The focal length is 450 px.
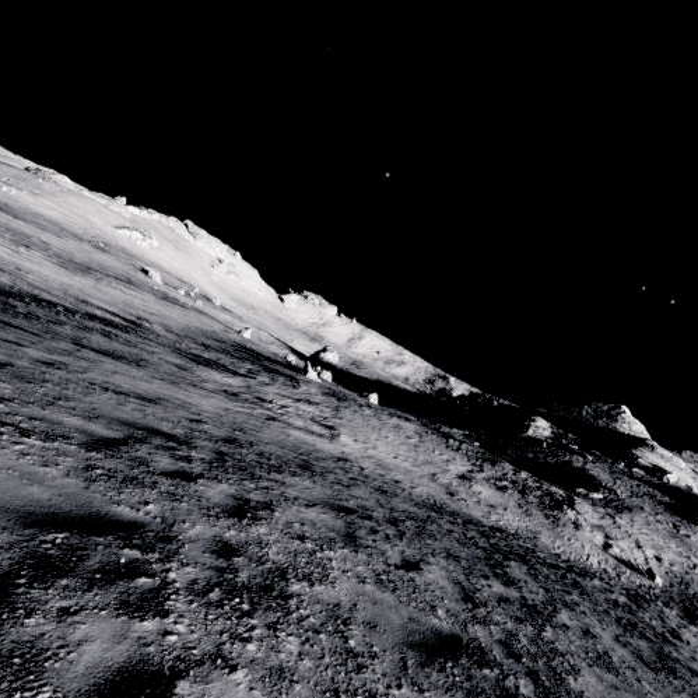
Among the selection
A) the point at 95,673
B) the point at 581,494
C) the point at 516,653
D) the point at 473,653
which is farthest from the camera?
the point at 581,494

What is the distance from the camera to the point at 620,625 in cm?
1058

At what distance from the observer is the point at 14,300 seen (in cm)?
1417

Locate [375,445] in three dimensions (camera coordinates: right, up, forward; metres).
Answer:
(1.28, -4.81, 22.23)

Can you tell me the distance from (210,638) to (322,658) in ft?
3.43

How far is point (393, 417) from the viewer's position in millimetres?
31846

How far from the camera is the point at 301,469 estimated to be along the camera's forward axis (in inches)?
434

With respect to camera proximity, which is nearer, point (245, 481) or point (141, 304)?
point (245, 481)

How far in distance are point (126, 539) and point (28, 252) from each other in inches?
1188

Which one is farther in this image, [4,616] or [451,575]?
[451,575]

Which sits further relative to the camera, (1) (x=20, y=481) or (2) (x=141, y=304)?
(2) (x=141, y=304)

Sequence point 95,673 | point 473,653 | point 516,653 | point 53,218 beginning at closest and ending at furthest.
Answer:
point 95,673, point 473,653, point 516,653, point 53,218

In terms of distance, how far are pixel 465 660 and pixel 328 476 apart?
271 inches

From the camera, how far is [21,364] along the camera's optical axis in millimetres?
8153

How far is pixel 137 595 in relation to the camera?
3.45 meters

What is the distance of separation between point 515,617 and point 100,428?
746cm

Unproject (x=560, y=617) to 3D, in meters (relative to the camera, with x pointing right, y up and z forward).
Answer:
(4.14, -5.29, 8.94)

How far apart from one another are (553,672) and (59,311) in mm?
17634

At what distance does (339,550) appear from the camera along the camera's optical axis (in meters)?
6.67

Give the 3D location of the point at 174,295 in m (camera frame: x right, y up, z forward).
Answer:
(-22.89, 6.86, 57.67)

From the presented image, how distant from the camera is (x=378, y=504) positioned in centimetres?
1129

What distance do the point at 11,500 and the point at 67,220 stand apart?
277 ft

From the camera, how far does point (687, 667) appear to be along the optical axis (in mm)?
9668
